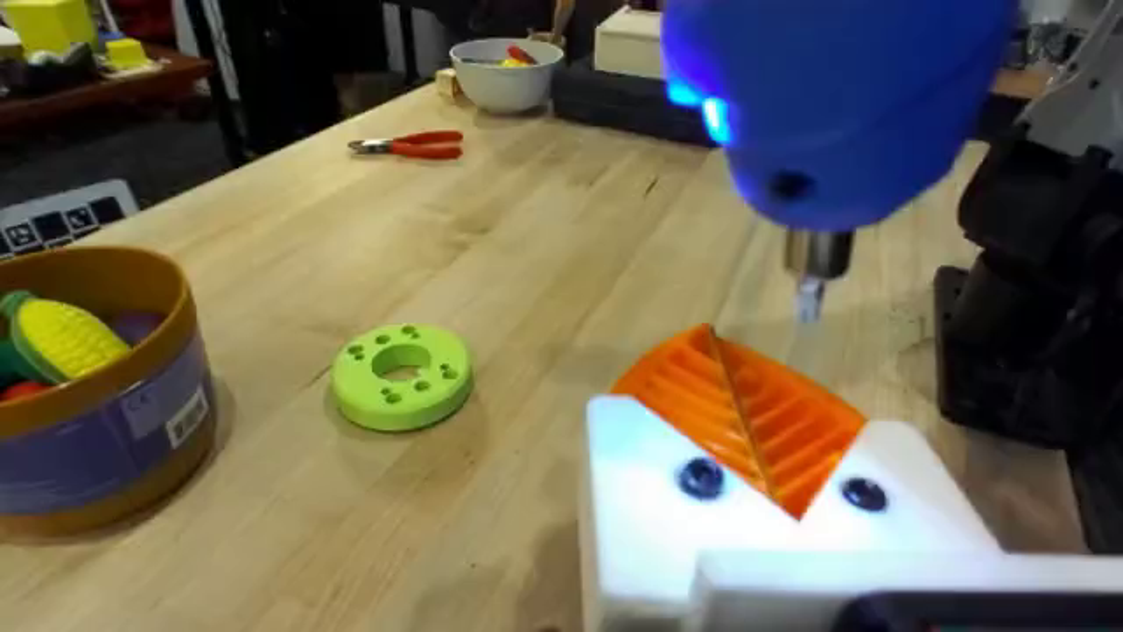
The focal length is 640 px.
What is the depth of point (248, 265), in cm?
54.1
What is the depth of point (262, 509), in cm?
34.2
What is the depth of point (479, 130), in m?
0.818
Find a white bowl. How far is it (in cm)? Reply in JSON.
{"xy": [504, 71], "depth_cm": 80.4}
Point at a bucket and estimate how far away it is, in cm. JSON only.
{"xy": [97, 446], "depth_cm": 29.7}
